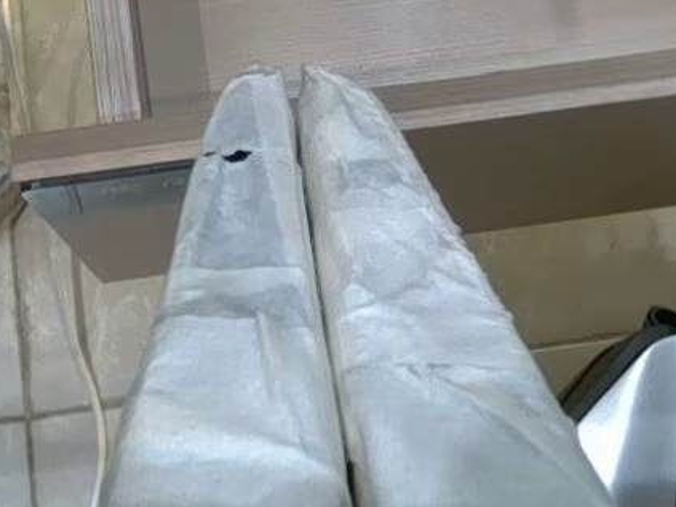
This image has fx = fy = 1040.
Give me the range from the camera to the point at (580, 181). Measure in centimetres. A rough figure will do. 45 centimetres
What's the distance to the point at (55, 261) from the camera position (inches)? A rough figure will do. 30 inches
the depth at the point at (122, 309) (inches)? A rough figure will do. 30 inches
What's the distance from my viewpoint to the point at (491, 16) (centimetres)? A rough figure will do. 55 centimetres
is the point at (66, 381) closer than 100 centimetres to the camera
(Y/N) Y
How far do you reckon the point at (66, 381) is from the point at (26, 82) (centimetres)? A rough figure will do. 23 centimetres
